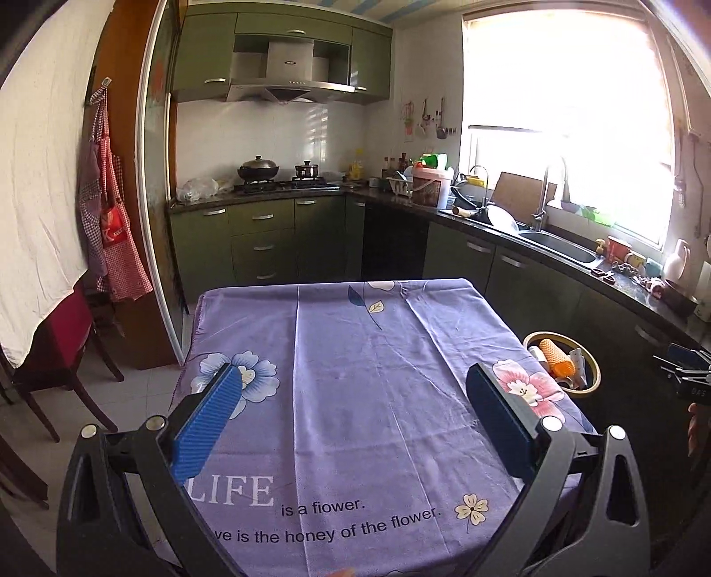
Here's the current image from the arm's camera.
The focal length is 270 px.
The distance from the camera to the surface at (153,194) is 42.9 inches.
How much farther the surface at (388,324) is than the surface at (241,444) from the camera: 9.9 inches.
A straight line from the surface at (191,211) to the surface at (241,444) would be 65.0 inches long.
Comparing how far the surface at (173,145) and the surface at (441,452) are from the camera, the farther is the surface at (173,145).
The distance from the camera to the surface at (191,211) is 58.1 inches.
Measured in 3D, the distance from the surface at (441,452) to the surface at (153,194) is 62.2 inches.
